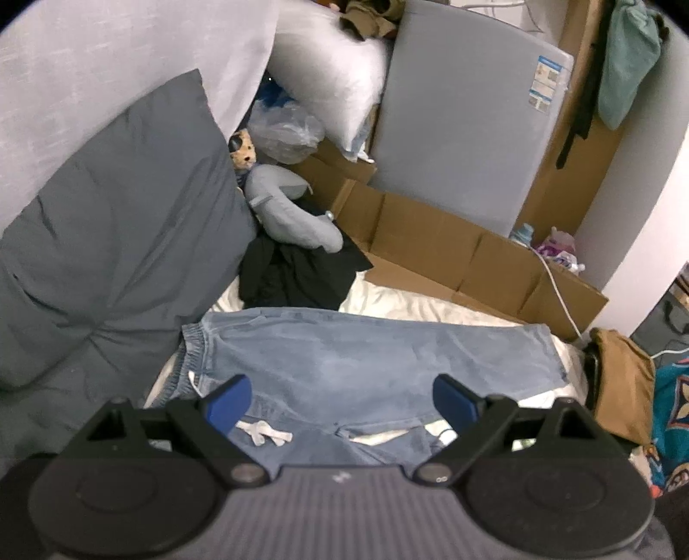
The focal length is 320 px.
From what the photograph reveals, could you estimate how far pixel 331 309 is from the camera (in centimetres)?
70.9

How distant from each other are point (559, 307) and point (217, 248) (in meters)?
0.925

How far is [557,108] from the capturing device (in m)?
0.554

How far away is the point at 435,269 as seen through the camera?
929 millimetres

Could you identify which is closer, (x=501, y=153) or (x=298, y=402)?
(x=298, y=402)

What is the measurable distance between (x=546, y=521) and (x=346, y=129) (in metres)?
0.835

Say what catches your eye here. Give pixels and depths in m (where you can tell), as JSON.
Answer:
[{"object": "black garment", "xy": [297, 271], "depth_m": 0.707}, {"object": "folded brown garment", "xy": [624, 379]}, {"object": "white drawstring", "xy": [262, 433], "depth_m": 0.509}, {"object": "grey neck pillow", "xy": [288, 211], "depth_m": 0.688}, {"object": "white sheet", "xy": [413, 301], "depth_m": 0.823}, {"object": "big grey pillow", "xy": [116, 241], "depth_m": 0.413}]

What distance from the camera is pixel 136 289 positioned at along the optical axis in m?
0.473

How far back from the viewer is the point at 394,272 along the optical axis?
942 millimetres

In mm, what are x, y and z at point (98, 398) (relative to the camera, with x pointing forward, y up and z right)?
(416, -152, -414)

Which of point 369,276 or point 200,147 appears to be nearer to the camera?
point 200,147

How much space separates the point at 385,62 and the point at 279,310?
69.7 cm

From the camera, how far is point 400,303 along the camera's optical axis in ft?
2.665

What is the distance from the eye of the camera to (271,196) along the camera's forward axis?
672mm

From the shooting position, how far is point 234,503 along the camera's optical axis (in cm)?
5.1

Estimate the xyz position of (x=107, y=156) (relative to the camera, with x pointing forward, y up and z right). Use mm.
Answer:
(369, 246, -377)

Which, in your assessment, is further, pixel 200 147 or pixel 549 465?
pixel 200 147

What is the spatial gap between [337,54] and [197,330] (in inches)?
28.31
